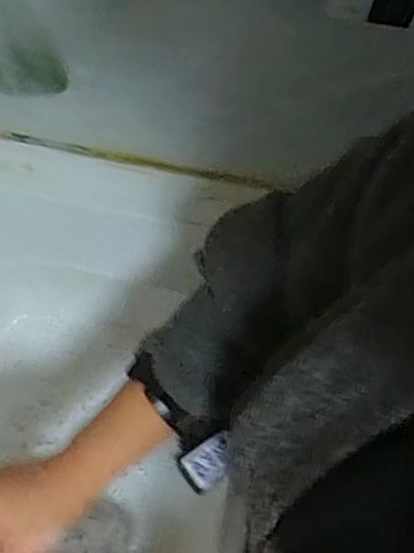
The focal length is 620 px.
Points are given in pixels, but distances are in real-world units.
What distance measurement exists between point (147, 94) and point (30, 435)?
1.215 feet

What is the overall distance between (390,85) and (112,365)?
40.4cm

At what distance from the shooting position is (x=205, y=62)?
0.512 m

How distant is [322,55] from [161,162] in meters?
0.255

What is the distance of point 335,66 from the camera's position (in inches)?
18.36

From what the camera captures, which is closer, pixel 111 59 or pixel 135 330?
pixel 111 59

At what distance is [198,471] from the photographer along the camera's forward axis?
42.8 centimetres

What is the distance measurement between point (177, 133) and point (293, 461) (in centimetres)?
41.0

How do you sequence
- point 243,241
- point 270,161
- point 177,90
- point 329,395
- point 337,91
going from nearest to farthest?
point 329,395, point 243,241, point 337,91, point 177,90, point 270,161

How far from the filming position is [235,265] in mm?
418

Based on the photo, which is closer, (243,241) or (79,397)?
(243,241)

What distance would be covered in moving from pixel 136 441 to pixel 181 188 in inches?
12.43

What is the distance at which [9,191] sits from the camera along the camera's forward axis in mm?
675

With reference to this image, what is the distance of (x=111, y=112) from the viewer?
0.614m

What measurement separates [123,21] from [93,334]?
0.338m

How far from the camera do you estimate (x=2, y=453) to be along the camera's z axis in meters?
0.640

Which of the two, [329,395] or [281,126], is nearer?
[329,395]

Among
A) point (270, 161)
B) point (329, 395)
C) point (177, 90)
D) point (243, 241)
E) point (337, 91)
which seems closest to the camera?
point (329, 395)

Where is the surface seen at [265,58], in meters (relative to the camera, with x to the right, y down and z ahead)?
(0.045, -0.169, 0.484)

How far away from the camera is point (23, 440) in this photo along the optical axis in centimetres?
65.0

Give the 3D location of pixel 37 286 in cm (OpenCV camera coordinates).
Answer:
(-18.4, 1.1, 66.8)

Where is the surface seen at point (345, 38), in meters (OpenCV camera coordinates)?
(0.097, -0.168, 0.442)

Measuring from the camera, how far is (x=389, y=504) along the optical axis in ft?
0.851
